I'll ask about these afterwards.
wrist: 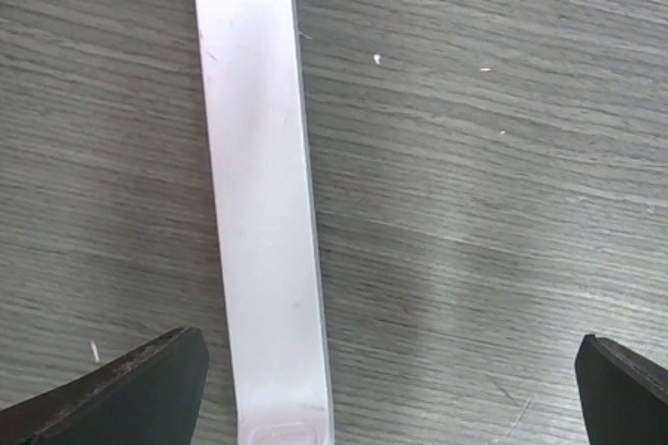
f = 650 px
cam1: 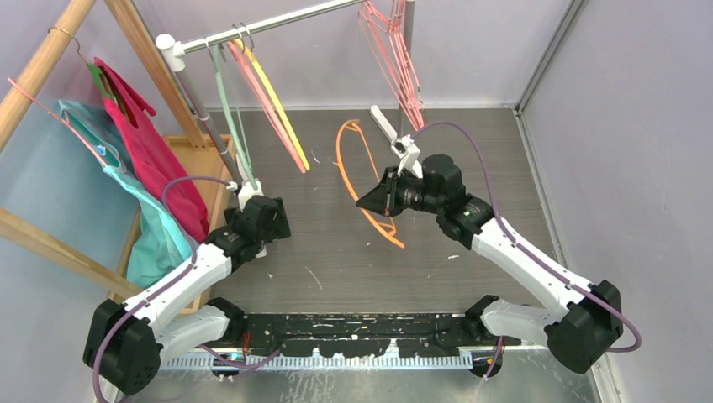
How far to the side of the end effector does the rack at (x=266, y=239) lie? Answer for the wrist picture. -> 3.8 centimetres left
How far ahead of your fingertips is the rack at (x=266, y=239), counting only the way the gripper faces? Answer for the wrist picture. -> around 5.3 centimetres
